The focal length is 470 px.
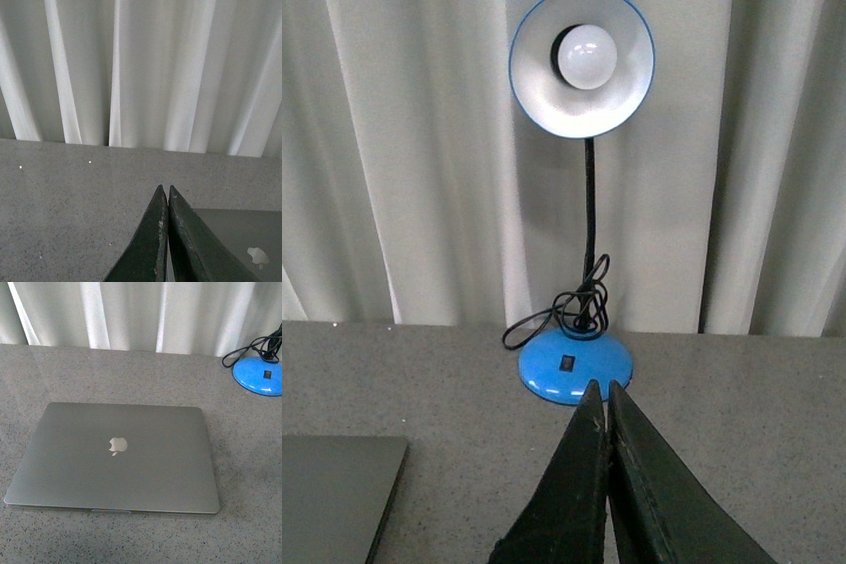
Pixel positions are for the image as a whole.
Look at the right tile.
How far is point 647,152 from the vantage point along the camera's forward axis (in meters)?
0.525

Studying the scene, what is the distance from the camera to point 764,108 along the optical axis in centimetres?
49.9

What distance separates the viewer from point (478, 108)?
53.5 centimetres

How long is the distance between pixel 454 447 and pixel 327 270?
12.87 inches

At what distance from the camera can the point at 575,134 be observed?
40.4cm

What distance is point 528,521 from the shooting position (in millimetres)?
62

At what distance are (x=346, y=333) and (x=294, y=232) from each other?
0.487 ft

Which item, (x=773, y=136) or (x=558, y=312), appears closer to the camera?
(x=773, y=136)

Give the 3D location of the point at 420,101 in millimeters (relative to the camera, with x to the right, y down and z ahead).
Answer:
(-158, -200, 514)

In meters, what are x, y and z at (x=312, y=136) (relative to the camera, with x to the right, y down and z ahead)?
(-0.305, -0.177, 0.557)

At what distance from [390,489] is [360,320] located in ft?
1.136

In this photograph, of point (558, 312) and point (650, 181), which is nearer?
point (650, 181)

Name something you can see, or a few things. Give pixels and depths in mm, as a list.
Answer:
- laptop (283, 492): 402 mm
- lamp (583, 65): 381 mm

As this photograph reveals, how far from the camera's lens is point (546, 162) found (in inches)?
21.34

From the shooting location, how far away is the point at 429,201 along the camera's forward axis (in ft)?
1.849

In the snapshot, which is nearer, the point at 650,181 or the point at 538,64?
the point at 538,64

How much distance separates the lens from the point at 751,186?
538 millimetres

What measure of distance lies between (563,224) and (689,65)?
227mm
